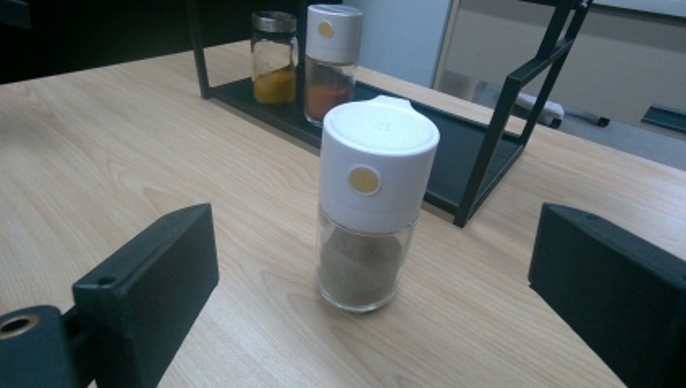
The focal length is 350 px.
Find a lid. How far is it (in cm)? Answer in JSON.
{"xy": [379, 138], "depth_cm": 18.7}
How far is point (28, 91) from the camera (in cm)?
53.5
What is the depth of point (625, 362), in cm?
7.0
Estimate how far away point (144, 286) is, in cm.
6.4
